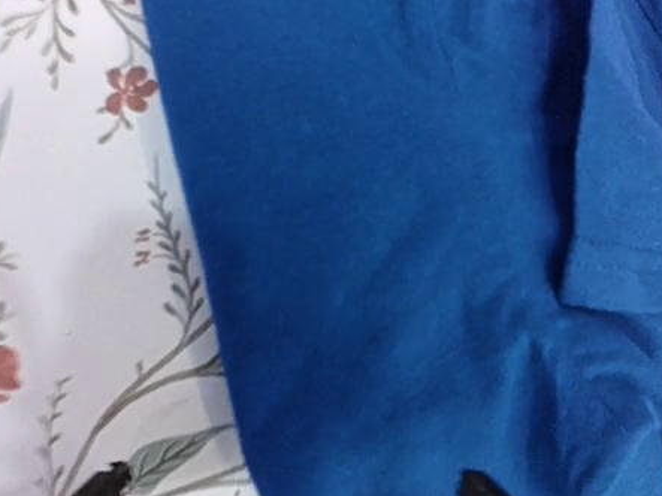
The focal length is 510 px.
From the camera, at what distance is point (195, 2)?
11.7 cm

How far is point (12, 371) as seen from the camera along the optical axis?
98 millimetres

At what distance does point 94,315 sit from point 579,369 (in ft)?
0.414

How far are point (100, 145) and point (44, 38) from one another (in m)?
0.034

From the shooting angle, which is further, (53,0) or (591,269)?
(591,269)

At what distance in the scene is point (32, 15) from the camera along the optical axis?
105 mm

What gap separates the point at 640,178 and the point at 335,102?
9.1cm

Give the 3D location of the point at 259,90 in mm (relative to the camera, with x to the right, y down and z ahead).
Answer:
(-17, -38, 117)

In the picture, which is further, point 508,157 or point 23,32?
point 508,157

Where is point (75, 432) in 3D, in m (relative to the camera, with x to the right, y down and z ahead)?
(-0.058, 0.043, 0.101)

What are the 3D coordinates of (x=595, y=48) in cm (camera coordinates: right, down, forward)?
(7.7, -5.7, 12.6)

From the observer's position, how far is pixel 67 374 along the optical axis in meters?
0.102

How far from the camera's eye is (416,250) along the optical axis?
123 millimetres

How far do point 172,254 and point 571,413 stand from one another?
112mm

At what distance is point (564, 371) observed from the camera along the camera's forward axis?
0.128m

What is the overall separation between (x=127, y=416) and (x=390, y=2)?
0.410 ft

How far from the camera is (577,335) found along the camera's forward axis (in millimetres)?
132

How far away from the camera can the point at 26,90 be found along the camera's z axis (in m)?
0.104

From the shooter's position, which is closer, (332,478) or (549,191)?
(332,478)

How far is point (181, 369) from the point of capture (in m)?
0.110

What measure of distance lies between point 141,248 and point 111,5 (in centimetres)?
6.4
